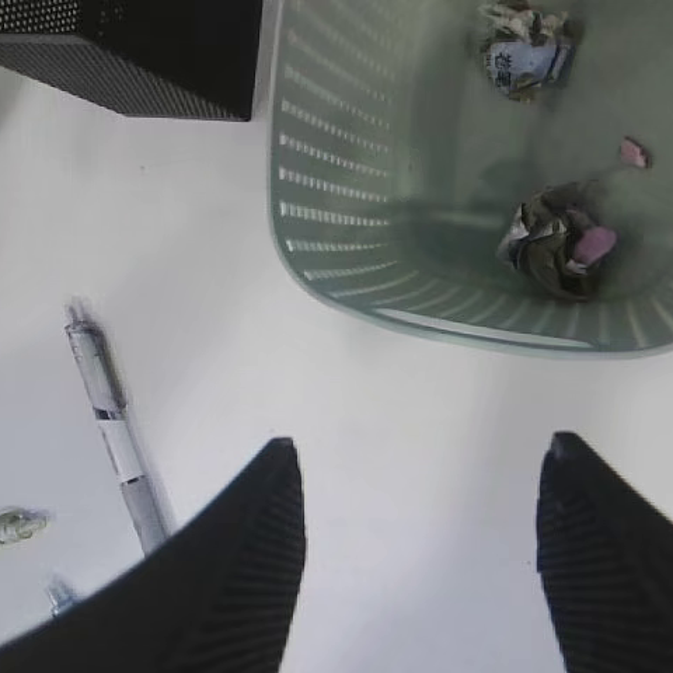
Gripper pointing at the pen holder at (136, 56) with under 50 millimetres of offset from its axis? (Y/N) N
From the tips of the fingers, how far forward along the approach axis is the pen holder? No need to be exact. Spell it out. one hundred sixty-eight millimetres
